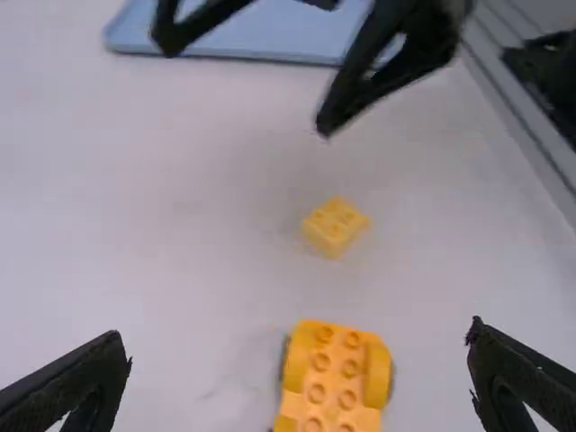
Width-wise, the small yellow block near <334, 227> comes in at 0.05 metres.
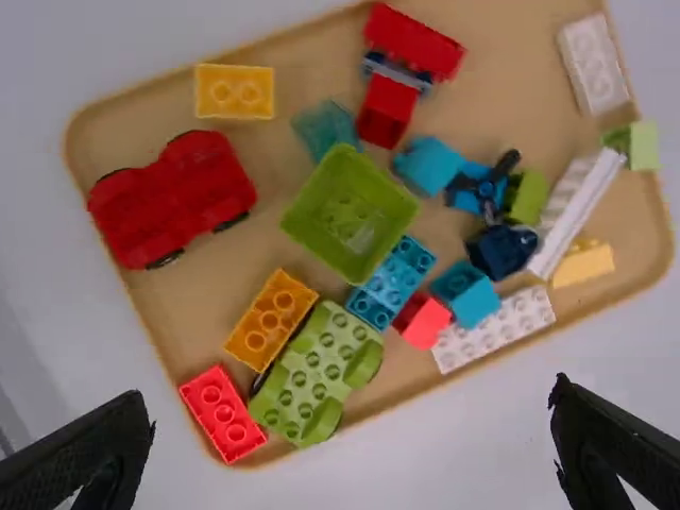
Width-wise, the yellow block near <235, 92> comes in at 0.03 metres.
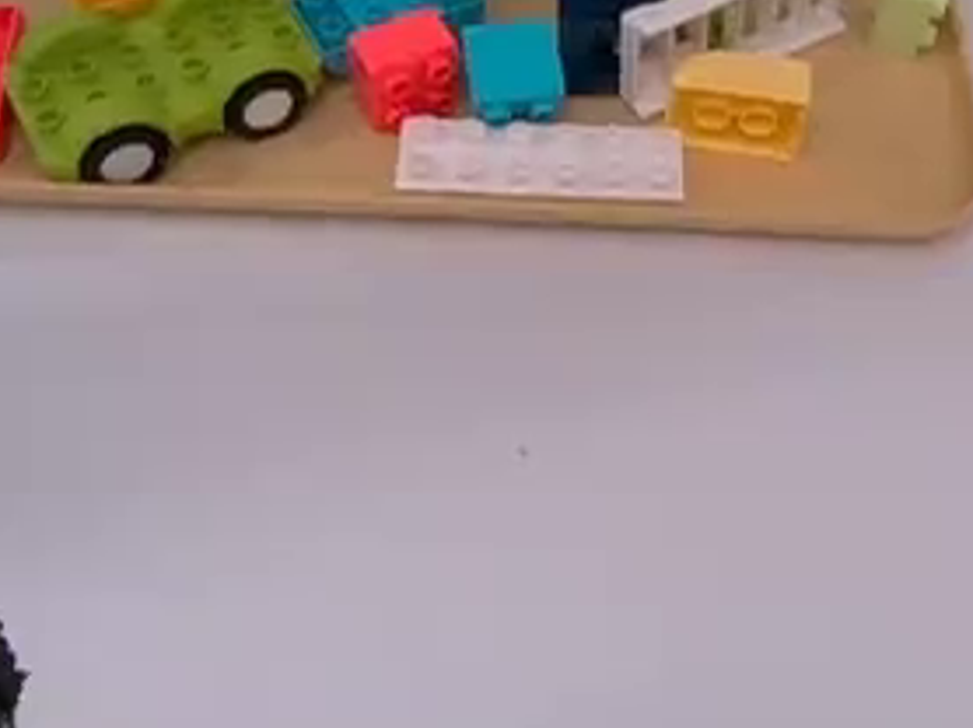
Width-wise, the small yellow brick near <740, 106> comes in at 0.05 metres.
